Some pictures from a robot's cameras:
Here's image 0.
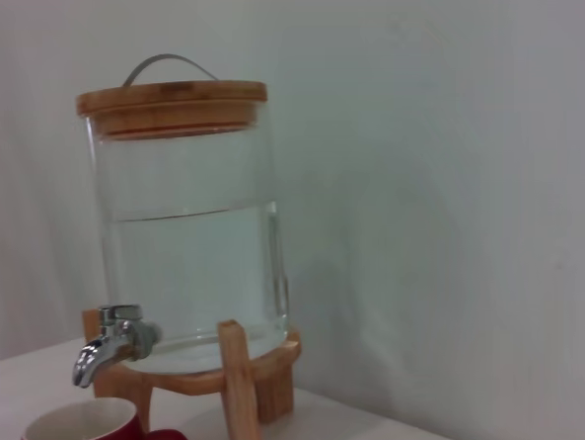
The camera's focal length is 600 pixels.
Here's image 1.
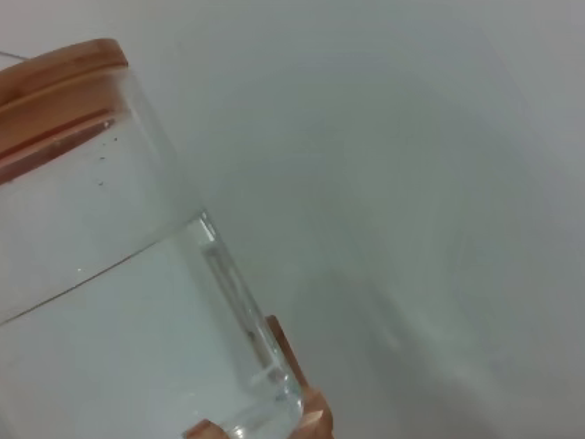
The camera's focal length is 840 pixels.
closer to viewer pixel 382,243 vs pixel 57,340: pixel 57,340
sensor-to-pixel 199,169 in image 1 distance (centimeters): 58
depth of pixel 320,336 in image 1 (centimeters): 58
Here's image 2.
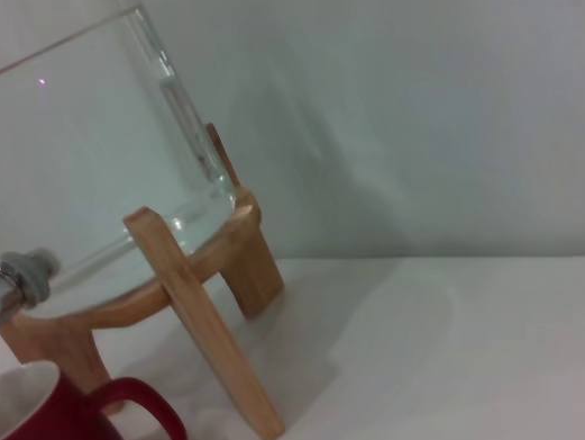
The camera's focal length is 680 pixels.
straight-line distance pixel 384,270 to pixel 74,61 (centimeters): 27
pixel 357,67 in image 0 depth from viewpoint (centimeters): 55
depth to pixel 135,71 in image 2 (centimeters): 35
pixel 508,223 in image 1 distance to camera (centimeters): 45
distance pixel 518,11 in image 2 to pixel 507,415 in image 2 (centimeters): 21
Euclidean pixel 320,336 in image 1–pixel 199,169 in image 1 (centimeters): 14
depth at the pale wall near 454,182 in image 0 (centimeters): 50
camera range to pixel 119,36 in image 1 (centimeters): 58
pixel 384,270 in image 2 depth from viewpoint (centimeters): 50
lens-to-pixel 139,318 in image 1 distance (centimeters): 40
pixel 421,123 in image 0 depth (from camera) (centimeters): 51
